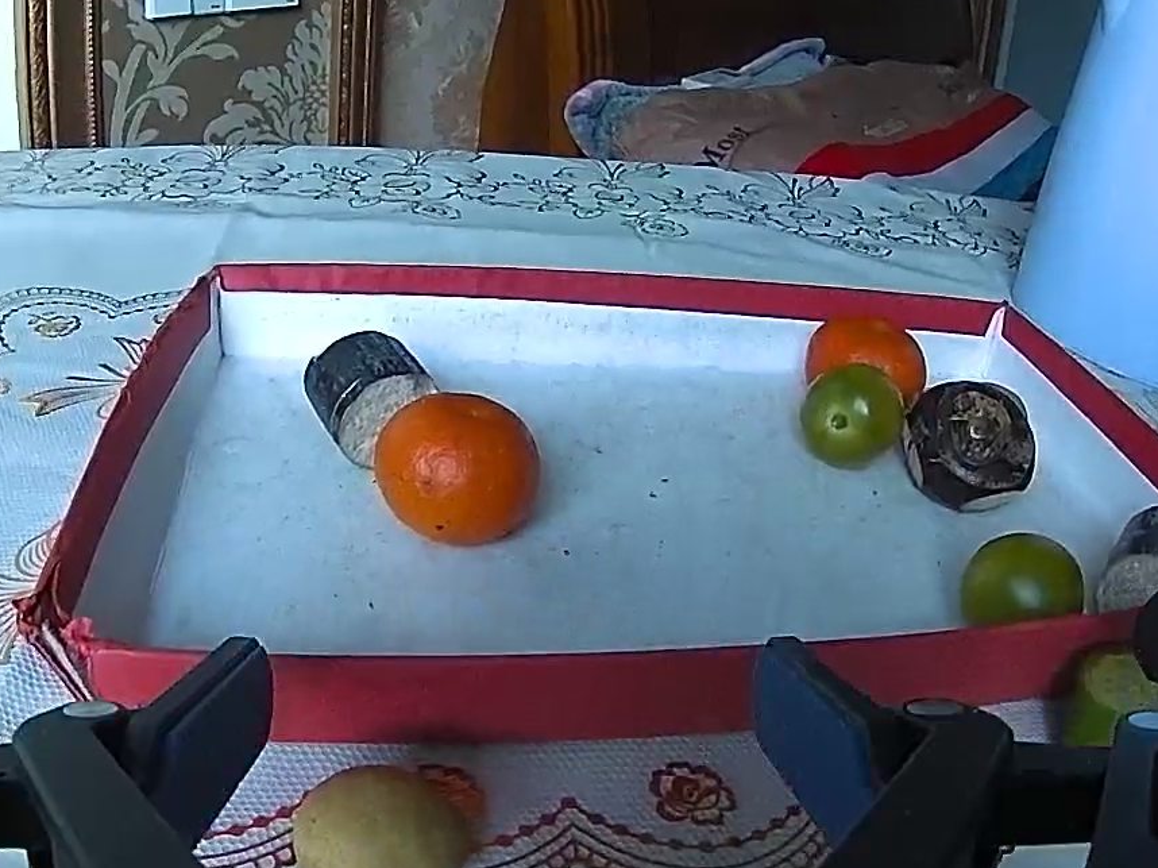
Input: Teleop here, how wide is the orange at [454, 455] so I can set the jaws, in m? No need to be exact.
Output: around 0.04 meters
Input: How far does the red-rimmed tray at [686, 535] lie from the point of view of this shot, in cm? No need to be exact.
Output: around 29 centimeters
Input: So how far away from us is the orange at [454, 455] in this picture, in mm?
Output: around 257 millimeters
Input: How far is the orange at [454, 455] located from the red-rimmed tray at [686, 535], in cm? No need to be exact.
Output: around 7 centimeters
